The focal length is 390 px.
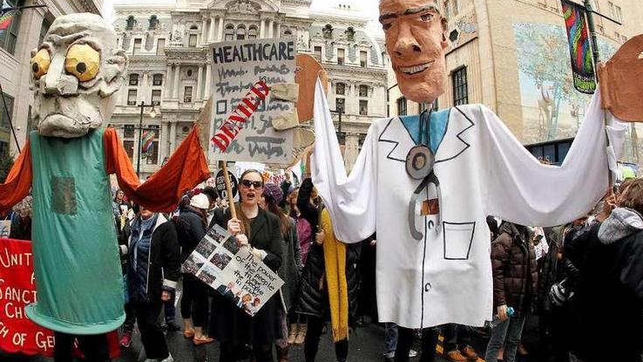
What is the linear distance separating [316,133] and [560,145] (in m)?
9.45

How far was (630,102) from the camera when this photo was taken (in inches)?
80.1

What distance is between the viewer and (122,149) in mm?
3013

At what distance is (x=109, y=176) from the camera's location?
3.20m

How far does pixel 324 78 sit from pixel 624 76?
1.76 m

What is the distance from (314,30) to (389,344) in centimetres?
5375

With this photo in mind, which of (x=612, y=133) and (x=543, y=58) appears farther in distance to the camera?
(x=543, y=58)

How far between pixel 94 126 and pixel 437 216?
8.52 feet

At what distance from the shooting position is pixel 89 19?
10.1 ft

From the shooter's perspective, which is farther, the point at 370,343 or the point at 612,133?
the point at 370,343

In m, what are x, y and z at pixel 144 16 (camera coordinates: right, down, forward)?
(-24.30, -22.53, 52.24)

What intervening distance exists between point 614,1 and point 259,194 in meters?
41.9

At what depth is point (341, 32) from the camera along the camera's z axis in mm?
53681

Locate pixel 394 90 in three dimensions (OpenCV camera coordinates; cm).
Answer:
(563, -708, 3095)

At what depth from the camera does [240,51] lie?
2903 millimetres

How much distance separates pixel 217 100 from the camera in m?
2.95

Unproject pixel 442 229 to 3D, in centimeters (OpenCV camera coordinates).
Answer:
(73, 29, 243)

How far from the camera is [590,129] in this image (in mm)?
2200

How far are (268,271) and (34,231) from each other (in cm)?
181

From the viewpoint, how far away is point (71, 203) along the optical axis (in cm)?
284

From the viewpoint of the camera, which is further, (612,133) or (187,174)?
(187,174)

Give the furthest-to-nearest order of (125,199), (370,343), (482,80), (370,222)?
(482,80) → (125,199) → (370,343) → (370,222)

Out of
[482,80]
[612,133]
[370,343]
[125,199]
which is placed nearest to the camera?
[612,133]
